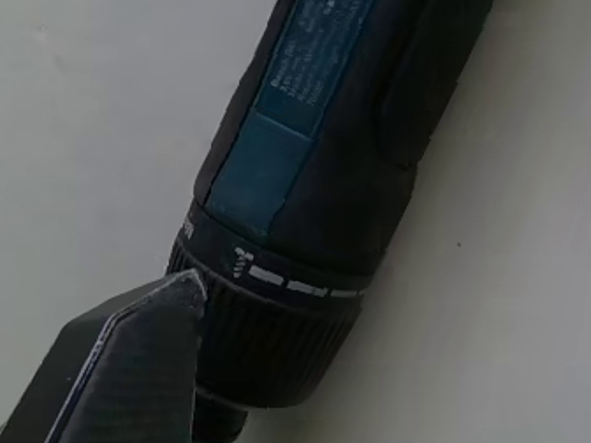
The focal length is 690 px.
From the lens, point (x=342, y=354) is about 14.8 centimetres away.
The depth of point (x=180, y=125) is 14.7 centimetres.
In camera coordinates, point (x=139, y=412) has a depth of 8.0 centimetres.
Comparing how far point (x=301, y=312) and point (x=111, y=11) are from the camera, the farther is point (x=111, y=11).
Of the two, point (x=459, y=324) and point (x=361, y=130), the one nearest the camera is point (x=361, y=130).
